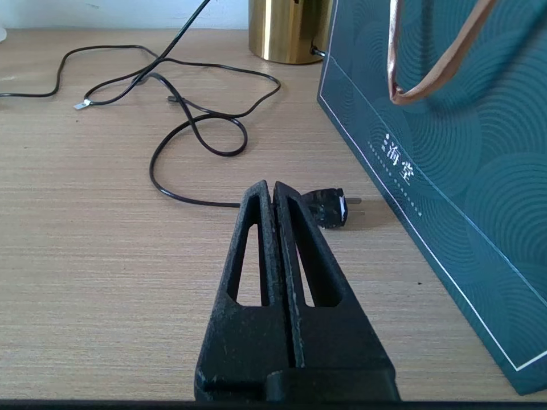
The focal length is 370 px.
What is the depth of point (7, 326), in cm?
23.9
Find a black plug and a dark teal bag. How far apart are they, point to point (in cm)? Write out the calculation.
Black plug: at (326, 201), depth ≈ 28.8 cm
Dark teal bag: at (480, 157), depth ≈ 20.7 cm
Gap across the image ≈ 7.3 cm
Depth gap = 28.8 − 20.7 = 8.1 cm
Straight-line distance = √(gap across the image² + depth gap²) = √(7.3² + 8.1²) = 10.9 cm
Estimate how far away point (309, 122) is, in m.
0.395
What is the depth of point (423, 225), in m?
0.270
